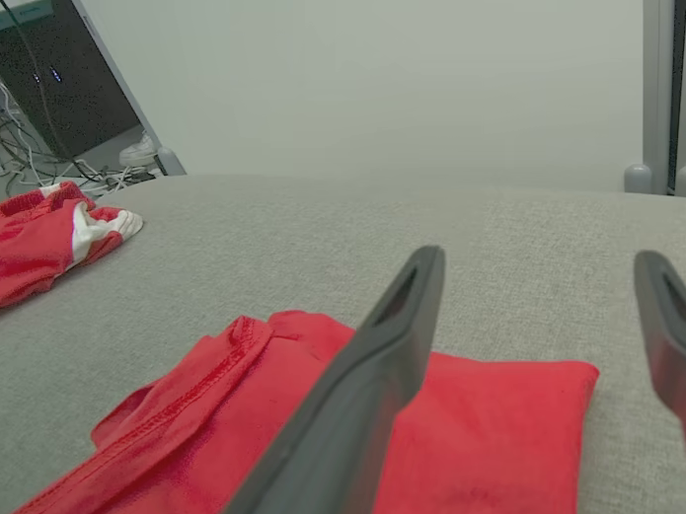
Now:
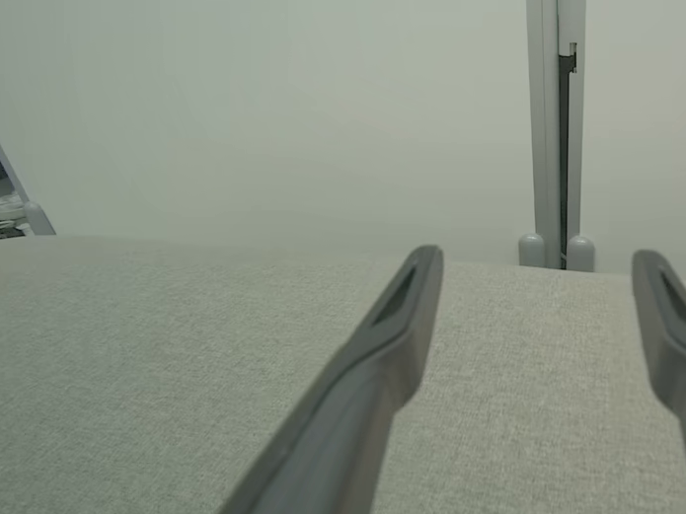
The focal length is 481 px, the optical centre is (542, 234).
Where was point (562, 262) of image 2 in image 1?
[669, 194]
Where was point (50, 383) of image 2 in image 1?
[236, 302]
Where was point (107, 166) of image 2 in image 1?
[228, 109]
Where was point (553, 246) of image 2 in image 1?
[660, 176]
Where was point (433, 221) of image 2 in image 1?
[537, 153]
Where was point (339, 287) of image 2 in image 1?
[475, 214]
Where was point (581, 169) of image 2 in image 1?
out of view
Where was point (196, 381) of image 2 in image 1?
[366, 300]
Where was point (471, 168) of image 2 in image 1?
[577, 95]
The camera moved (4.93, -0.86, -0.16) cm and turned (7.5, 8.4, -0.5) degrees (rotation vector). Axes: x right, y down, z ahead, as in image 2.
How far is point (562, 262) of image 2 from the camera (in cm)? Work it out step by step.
In image 1: (669, 194)
Lens distortion: small
Corrected for the turn = (669, 194) rotated by (-7.5, -8.4, 0.5) degrees = (596, 258)
Disparity in x = 596 - 562 = 34 px
Pixels from centre = 596 - 542 = 54 px
Depth = (focal length * move right - pixels from centre * move ahead) / disparity = (481 * 4.93 - 54 * (-0.16)) / 34 = (2371.33 - (-8.64)) / 34 = 2379.97 / 34 = 70.0 cm
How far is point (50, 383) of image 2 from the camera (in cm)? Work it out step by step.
In image 1: (236, 302)
Lens distortion: too large to triangulate
Depth: about 27.8 cm
